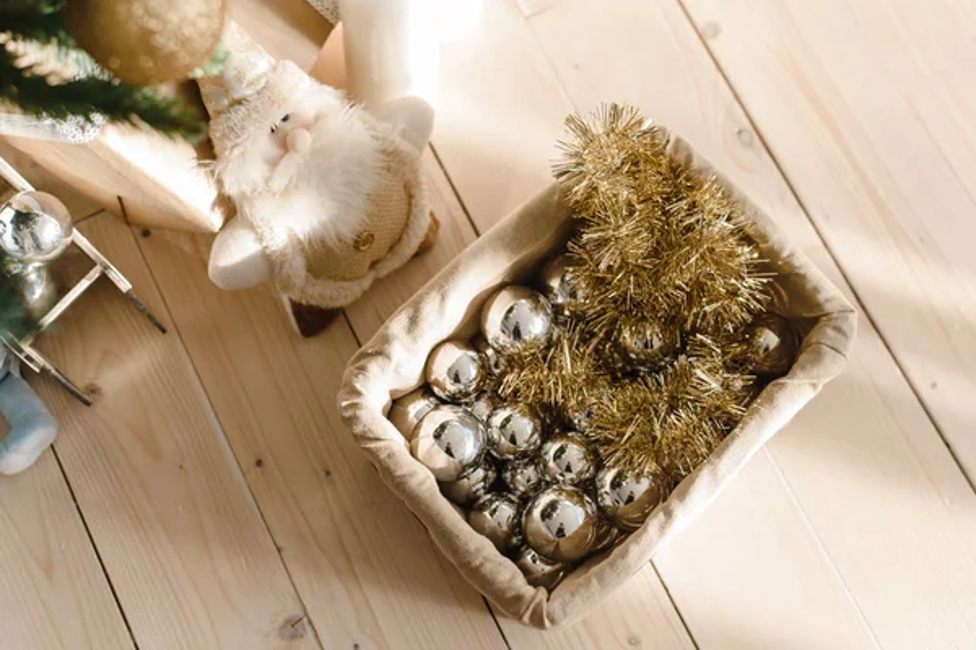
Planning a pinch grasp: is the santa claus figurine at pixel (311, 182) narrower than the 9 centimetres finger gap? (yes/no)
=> no
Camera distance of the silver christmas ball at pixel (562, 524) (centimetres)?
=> 107.3
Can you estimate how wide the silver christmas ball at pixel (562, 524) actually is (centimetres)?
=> 5.7
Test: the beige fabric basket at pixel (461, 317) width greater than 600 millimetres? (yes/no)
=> no
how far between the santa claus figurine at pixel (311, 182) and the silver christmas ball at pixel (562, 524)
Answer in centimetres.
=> 31.1
